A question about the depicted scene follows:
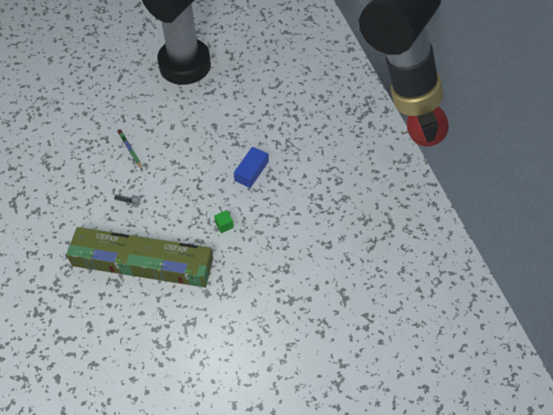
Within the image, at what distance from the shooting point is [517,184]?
2113mm

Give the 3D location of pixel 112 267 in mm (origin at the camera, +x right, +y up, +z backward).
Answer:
(-254, -93, -983)

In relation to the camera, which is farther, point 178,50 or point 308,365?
point 178,50

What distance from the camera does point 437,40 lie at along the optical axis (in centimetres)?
247.2

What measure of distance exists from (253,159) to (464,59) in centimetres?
159.6

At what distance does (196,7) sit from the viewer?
1.333 m

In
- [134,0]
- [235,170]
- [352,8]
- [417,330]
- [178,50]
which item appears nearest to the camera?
[417,330]

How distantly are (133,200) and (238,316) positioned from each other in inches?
10.51

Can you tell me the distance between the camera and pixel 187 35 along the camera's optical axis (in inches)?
44.96

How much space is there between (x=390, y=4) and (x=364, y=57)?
47.6cm

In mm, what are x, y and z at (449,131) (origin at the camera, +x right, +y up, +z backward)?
(600, 262, -2231)

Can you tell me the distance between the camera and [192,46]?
117.1cm

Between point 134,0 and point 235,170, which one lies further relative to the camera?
point 134,0

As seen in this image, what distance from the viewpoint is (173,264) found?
0.966 m

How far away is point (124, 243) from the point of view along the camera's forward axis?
0.985m

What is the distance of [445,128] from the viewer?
0.976m

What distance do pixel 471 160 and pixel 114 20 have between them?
1327mm
